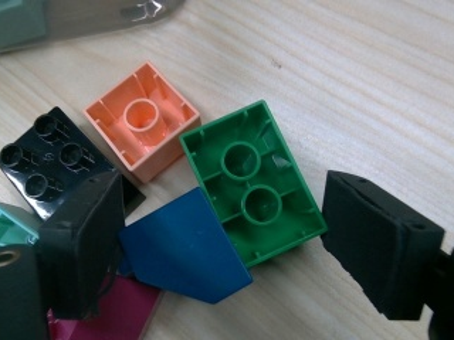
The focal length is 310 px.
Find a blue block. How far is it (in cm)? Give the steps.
Position in the image: (183, 248)
Opposite edges: (143, 281), (224, 234)
Span in the image = sqrt((224 - 143)^2 + (281 - 234)^2) = 94 px
Actual span ≈ 2.8 cm
Depth = focal length * actual span / span in the image = 310 * 2.8 / 94 = 9.2 cm
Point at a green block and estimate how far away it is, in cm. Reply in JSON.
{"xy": [250, 184], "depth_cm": 11.1}
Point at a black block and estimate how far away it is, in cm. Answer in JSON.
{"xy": [48, 160], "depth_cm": 11.4}
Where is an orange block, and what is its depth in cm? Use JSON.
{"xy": [141, 121], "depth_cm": 12.2}
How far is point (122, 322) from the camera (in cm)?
9.6
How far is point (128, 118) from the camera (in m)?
0.115
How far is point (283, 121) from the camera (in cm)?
13.2
